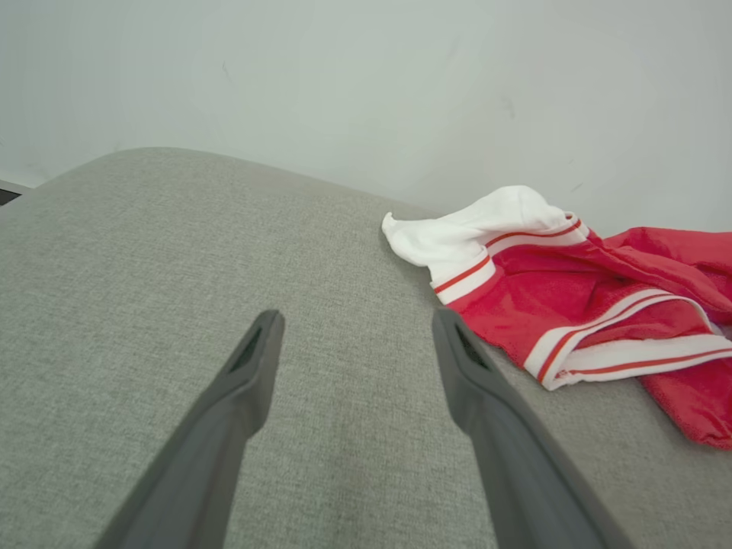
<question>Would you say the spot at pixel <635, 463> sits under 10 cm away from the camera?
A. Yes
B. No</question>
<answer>B. No</answer>
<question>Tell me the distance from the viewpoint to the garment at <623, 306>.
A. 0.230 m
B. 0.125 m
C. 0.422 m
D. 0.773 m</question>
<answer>A. 0.230 m</answer>
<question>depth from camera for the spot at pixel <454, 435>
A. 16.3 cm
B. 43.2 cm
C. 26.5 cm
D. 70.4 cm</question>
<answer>A. 16.3 cm</answer>
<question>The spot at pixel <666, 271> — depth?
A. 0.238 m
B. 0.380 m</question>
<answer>A. 0.238 m</answer>
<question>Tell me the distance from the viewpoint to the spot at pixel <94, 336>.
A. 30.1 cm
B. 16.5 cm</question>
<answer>B. 16.5 cm</answer>
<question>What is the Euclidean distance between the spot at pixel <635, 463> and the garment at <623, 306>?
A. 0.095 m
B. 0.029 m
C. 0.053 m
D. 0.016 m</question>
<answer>A. 0.095 m</answer>
